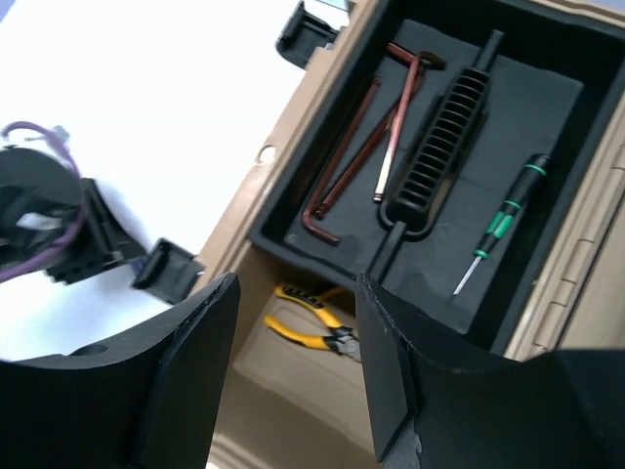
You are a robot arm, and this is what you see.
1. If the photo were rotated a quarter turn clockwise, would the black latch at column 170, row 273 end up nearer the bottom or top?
Top.
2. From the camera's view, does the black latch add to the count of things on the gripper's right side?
No.
